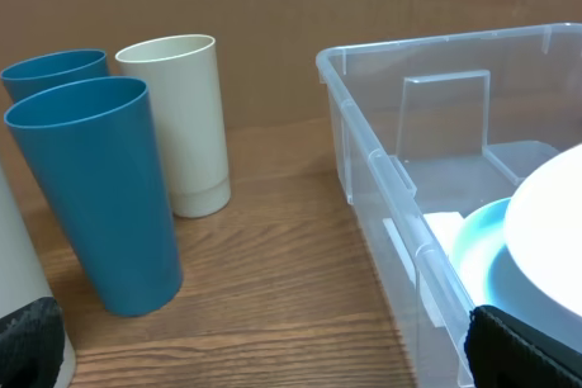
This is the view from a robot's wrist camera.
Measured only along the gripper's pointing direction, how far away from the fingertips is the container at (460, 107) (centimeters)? 36.6cm.
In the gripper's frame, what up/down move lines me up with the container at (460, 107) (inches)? 2.4in down.
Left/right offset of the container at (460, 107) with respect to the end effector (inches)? 8.3in right.
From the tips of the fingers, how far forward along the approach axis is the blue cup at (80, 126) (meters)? 0.148m.
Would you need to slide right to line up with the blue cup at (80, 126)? No.
